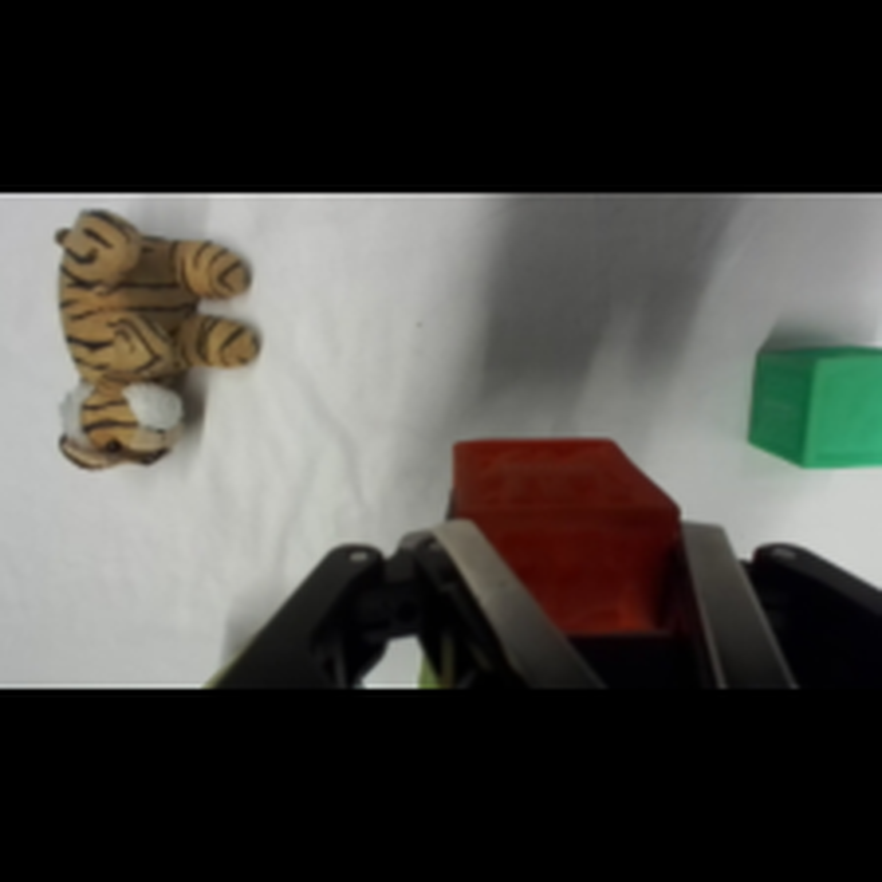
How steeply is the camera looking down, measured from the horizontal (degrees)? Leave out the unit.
76
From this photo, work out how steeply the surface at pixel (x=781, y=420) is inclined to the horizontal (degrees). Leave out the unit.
89
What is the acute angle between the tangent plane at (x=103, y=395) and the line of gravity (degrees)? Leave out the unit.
77
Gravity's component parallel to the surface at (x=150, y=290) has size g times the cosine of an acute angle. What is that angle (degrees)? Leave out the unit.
11
